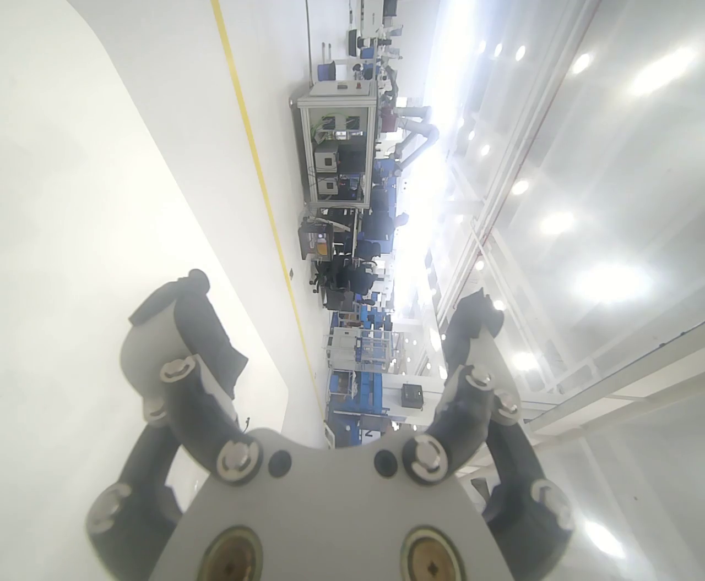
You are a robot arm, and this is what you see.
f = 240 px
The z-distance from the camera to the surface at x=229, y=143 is 1.54m.
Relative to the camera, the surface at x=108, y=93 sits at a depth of 0.29m.
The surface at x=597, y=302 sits 3.34m from the camera.
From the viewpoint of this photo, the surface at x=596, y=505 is 3.37m away.
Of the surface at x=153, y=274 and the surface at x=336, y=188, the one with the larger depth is the surface at x=336, y=188.
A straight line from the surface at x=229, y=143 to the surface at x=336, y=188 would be 1.89m long.
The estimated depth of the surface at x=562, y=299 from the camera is 3.91m.
